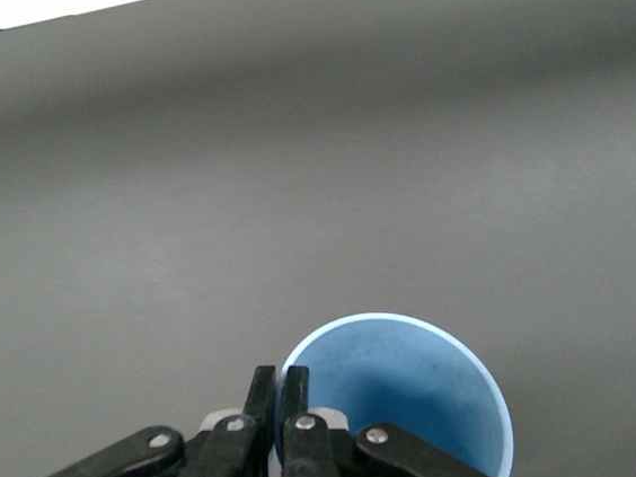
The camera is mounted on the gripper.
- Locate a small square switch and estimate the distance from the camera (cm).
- I don't see the small square switch anywhere in the frame.
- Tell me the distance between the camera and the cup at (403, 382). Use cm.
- 18.2 centimetres.
